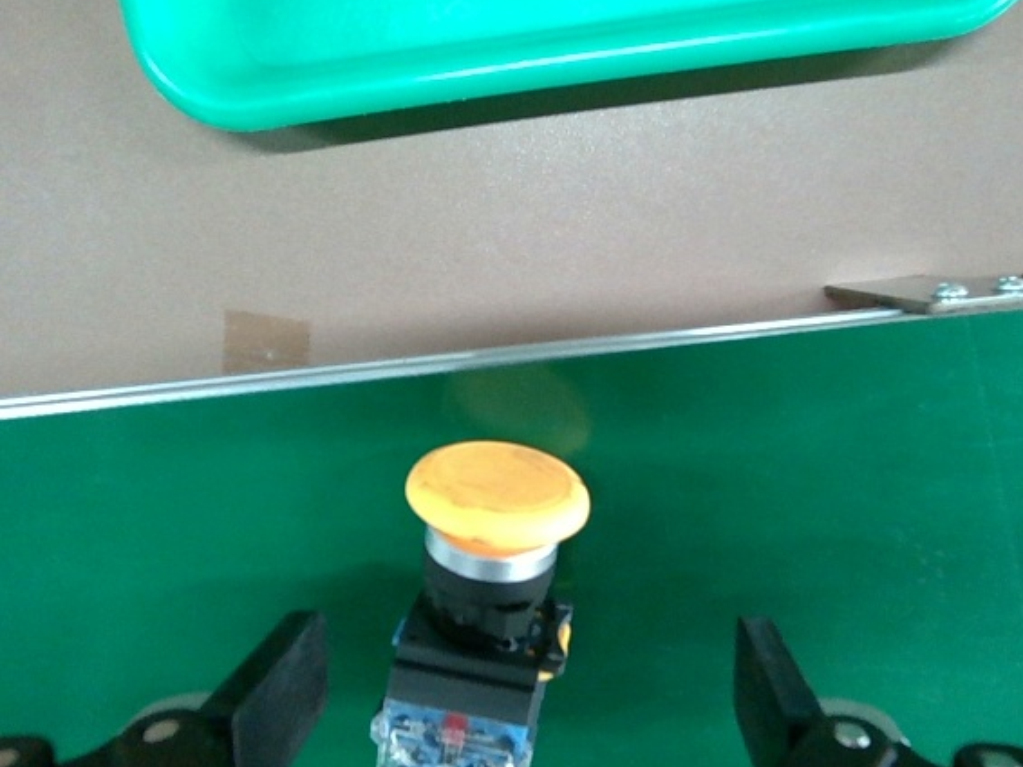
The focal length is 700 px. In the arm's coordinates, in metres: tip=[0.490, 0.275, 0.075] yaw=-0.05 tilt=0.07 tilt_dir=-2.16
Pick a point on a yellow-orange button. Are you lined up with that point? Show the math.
Yellow-orange button: pixel (483, 614)
Going straight down, the gripper lands at: (536, 634)
Error right in the image ≈ -0.009 m
Error up in the image ≈ 0.015 m
Image right, in the arm's axes = (cos(yaw), sin(yaw)) = (cos(-0.05), sin(-0.05)) = (0.999, -0.050)
Image up, in the arm's axes = (-sin(yaw), cos(yaw)) = (0.050, 0.999)
Move = error right × image right + error up × image up = -0.009 × (0.999, -0.050) + 0.015 × (0.050, 0.999) = (-0.008, 0.015) m
New position = tip + move = (0.490, 0.275) + (-0.008, 0.015) = (0.482, 0.290) m
Distance to move = √((-0.008)² + 0.015²) = 0.017 m
Lined up (within 0.02 m)? 0.017 < 0.02, so yes
